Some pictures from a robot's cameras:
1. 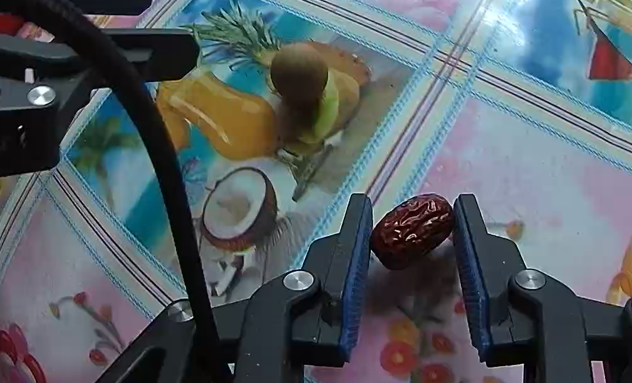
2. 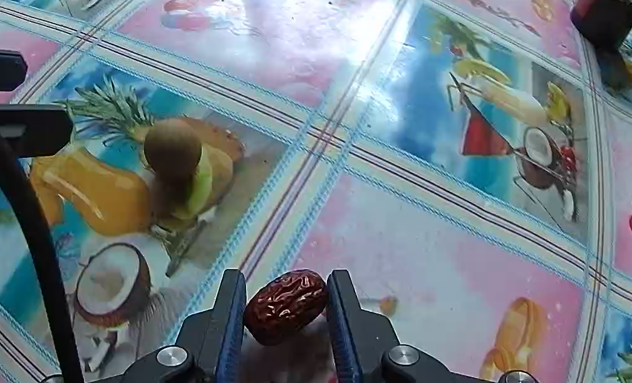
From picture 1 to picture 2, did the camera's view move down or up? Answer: up
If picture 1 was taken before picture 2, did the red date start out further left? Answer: no
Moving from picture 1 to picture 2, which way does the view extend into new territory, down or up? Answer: up
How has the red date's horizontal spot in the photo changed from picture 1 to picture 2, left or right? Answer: left
